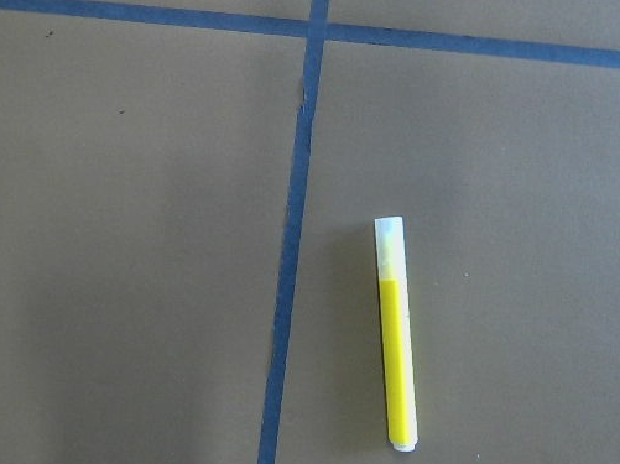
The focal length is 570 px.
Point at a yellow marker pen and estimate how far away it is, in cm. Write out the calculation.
Position in the image: (390, 251)
Edge pixels: (388, 218), (403, 450)
Size in pixels = √((403 - 388)² + (450 - 218)²) = 232 px
Actual size ≈ 13.3 cm
Depth = focal length × actual size / size in pixels = 570 × 13.3 / 232 = 32.7 cm
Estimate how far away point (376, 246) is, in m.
0.330
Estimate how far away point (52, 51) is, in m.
0.347
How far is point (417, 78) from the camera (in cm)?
33.6
